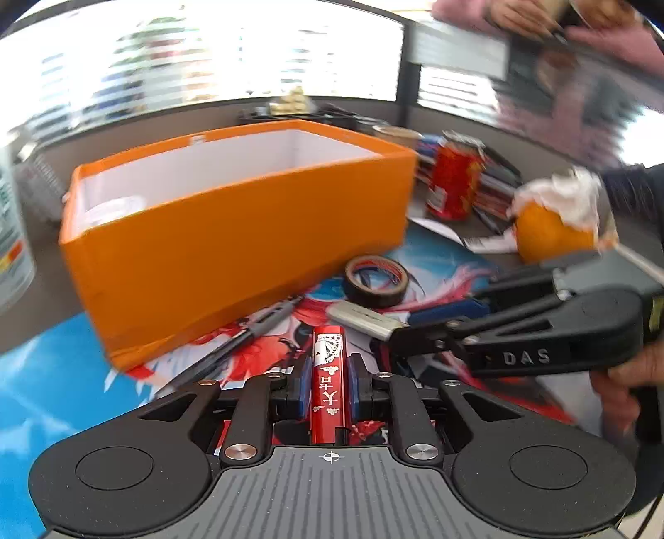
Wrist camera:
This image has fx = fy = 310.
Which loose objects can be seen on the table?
The table holds an orange box, a roll of tape, a pen-like object, a red can, a slim red packet and a round orange item in a pale wrapping.
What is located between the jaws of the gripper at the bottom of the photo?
A slim red item with lettering
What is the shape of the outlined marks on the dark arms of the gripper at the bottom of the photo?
Circular
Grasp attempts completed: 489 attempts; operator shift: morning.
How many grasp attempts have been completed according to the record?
According to the record, 489 attempts have been completed.
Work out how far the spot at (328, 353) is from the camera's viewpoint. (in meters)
0.142
